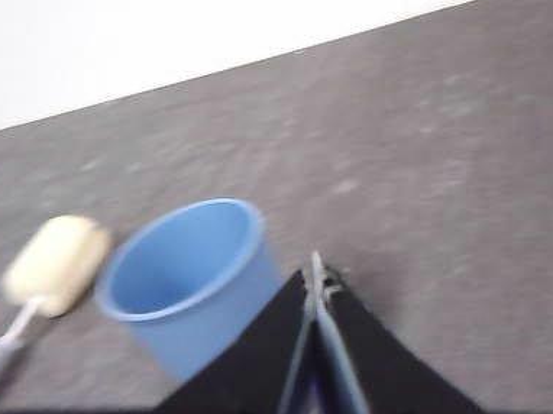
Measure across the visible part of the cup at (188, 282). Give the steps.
Real size ≈ 7.7 cm
Edges: (136, 335), (258, 213)
Size in pixels = √((258 − 136)² + (335 − 213)²) = 173 px
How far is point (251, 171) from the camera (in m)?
0.591
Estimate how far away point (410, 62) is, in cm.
66.0
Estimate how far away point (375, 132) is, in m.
0.567
